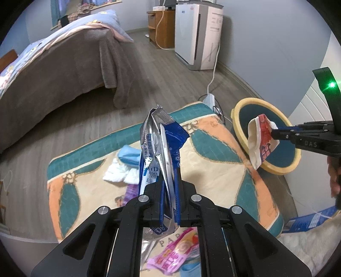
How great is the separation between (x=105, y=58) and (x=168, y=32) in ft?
3.485

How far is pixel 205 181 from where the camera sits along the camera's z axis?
0.253 m

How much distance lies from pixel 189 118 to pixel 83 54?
574 millimetres

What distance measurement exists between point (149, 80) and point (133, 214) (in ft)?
3.040

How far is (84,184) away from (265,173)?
0.434 meters

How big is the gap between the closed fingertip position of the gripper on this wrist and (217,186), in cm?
16.0

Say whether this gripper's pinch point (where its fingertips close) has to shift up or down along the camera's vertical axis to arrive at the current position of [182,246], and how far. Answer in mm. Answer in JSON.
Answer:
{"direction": "down", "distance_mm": 147}

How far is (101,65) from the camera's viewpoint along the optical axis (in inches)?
18.27

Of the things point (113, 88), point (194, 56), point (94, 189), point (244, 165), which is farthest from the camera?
point (194, 56)

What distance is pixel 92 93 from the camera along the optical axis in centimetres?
77.7

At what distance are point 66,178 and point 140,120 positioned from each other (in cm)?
46.7

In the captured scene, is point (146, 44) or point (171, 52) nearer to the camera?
point (171, 52)

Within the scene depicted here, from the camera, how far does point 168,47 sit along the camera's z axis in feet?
4.121

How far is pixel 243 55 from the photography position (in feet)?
2.175

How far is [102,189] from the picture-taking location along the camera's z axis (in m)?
0.240

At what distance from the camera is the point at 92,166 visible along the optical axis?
260mm

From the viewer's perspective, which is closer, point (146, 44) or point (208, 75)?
point (208, 75)

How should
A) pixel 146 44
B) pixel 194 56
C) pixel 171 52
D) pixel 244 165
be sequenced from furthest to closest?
pixel 146 44 → pixel 171 52 → pixel 194 56 → pixel 244 165

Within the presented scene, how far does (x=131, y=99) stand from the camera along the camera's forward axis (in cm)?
73.4

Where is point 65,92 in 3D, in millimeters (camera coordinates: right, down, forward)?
(-566, -261, 503)

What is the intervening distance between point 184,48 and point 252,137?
3.375 ft

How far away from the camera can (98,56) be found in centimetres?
44.1

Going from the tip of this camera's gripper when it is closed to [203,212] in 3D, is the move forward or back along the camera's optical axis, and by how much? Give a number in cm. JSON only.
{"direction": "back", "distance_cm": 7.0}

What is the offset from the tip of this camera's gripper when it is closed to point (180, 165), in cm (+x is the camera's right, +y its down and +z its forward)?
(2.1, 1.7, 14.1)

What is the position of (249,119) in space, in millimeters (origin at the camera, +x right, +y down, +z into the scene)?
(265, -72, 385)

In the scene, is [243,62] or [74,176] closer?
[74,176]

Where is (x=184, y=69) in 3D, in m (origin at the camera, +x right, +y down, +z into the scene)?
(0.111, -0.564, 0.940)
